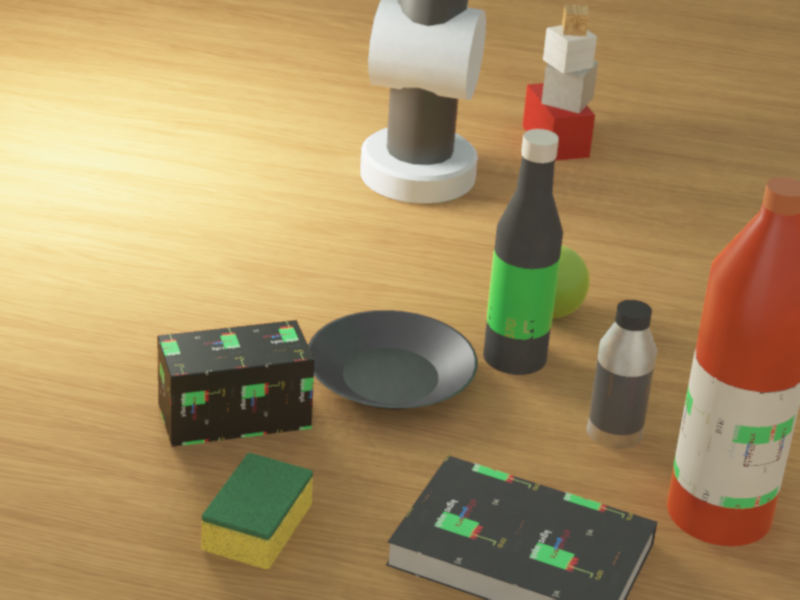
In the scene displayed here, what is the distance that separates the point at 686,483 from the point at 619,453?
0.370ft

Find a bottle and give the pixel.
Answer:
(743,381)

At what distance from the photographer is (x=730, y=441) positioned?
1371mm

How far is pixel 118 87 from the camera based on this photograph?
205.9 cm

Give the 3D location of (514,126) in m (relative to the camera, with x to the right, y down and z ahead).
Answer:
(0.134, -0.202, 2.038)

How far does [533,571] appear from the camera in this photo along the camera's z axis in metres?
1.348

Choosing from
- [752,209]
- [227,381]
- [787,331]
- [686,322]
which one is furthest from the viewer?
[752,209]

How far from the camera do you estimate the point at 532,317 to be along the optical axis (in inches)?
62.16

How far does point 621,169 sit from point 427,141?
0.247 meters

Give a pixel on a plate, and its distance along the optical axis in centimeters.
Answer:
(392,359), 161.4 centimeters

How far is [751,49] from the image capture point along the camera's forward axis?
2.265 meters

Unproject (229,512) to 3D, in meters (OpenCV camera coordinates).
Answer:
(-0.133, 0.166, 1.366)

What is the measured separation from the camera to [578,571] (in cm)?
135.1

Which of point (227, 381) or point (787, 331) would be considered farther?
point (227, 381)

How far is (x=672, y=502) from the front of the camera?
144.6 cm

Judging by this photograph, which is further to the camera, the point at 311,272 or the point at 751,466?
the point at 311,272

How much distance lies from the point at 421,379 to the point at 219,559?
0.985 ft

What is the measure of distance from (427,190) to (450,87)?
0.118 metres

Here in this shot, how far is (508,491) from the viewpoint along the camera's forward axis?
4.685 feet
